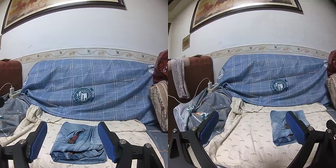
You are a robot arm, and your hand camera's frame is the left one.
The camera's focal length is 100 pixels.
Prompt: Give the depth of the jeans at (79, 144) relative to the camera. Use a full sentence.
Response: From where the picture was taken, the jeans at (79, 144) are about 30.1 cm away.

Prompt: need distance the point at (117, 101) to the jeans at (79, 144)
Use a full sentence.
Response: The direct distance between the point at (117, 101) and the jeans at (79, 144) works out to 40.5 cm.

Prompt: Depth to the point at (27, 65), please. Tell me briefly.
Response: The depth of the point at (27, 65) is 106.9 cm.

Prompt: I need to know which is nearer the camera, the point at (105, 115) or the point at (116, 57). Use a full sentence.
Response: For the point at (105, 115) versus the point at (116, 57), closer to the camera is the point at (105, 115).

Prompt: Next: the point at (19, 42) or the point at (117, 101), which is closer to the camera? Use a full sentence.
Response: Weighing the point at (19, 42) against the point at (117, 101) for camera distance, the nearer is the point at (117, 101).

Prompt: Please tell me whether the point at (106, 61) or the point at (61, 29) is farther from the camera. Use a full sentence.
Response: Between the point at (106, 61) and the point at (61, 29), the one lying at greater depth is the point at (61, 29).

